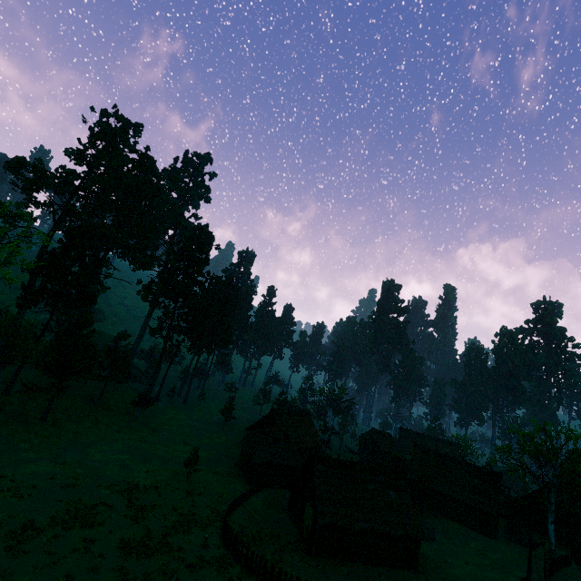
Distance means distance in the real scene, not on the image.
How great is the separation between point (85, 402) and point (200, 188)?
181ft

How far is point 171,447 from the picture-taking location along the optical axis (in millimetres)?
41812

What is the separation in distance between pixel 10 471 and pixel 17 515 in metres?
7.53

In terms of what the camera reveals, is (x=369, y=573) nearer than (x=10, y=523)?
No

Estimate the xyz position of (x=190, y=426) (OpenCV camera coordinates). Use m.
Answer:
(-18.15, 24.56, 52.56)

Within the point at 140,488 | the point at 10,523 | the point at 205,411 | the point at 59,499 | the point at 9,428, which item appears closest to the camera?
the point at 10,523

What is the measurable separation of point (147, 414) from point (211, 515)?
1121 inches

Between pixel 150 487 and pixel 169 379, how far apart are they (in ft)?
169

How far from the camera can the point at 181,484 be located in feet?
107

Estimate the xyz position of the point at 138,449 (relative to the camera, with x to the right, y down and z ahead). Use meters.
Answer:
(-20.05, 21.01, 38.31)

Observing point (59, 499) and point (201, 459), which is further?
point (201, 459)

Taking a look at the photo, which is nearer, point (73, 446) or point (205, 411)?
point (73, 446)

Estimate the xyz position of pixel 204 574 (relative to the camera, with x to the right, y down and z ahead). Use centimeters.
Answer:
(-568, 1877, 1922)

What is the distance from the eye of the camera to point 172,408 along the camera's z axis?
193 feet

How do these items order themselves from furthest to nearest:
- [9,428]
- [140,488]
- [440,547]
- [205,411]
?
[205,411], [440,547], [9,428], [140,488]

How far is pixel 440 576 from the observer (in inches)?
1168

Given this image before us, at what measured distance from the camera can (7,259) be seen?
103 feet

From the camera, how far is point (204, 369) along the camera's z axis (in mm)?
79250

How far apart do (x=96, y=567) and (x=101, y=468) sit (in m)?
14.8

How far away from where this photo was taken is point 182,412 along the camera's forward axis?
197 ft

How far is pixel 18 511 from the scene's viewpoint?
2223cm

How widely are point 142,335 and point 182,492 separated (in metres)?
46.4

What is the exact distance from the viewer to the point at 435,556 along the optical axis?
33.0 metres
